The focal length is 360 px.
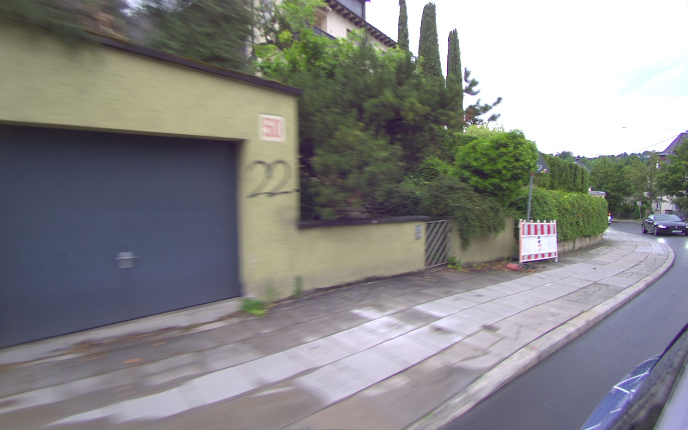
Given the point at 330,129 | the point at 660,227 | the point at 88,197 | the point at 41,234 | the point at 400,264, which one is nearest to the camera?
the point at 41,234

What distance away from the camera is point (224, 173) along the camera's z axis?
4.79 meters

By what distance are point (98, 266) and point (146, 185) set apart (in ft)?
3.27

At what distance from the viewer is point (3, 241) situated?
343 cm

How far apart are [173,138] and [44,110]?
4.13 ft

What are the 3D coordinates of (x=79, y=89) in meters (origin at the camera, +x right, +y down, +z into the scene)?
(-2.57, -1.15, 3.51)

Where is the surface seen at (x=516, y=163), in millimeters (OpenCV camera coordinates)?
(3915, -1011, 7871)

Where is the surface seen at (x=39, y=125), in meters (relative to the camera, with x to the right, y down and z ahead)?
(-3.00, -0.82, 3.55)

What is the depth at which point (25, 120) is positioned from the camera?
3.32 meters

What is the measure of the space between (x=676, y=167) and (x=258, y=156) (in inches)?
1914

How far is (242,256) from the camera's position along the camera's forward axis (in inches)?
195

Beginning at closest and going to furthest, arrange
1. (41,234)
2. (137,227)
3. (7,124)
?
(7,124) → (41,234) → (137,227)

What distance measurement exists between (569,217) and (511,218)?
11.1 feet

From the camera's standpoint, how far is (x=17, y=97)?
3224 mm

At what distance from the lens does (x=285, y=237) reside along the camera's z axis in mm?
5081

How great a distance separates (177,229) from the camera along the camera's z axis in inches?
174

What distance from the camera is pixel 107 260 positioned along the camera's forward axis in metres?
3.98

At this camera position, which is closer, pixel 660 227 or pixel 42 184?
pixel 42 184

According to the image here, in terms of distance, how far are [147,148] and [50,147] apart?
888 mm

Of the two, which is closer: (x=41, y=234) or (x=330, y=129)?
(x=41, y=234)

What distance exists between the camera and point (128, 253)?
13.4 feet

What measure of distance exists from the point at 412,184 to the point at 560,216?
15.1 ft

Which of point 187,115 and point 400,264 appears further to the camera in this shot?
point 400,264
